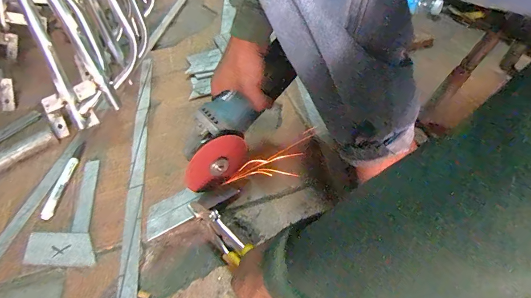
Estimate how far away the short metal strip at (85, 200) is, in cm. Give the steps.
Edge pixels: (93, 160), (79, 233)
Physical size: about 11.6 cm
Apparent size = sqrt((93 - 79)^2 + (233 - 160)^2) = 74 px
Focal length: about 330 px
Depth = focal length * physical size / apparent size = 330 * 11.6 / 74 = 51.7 cm
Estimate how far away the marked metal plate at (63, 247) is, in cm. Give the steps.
Edge pixels: (24, 253), (94, 254)
Physical size: about 9.7 cm
Apparent size = sqrt((94 - 24)^2 + (254 - 253)^2) = 70 px
Depth = focal length * physical size / apparent size = 330 * 9.7 / 70 = 45.7 cm
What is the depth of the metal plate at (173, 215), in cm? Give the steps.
Edge pixels: (145, 224), (201, 194)
Physical size: about 8.8 cm
Apparent size = sqrt((201 - 145)^2 + (224 - 194)^2) = 64 px
Depth = focal length * physical size / apparent size = 330 * 8.8 / 64 = 45.4 cm
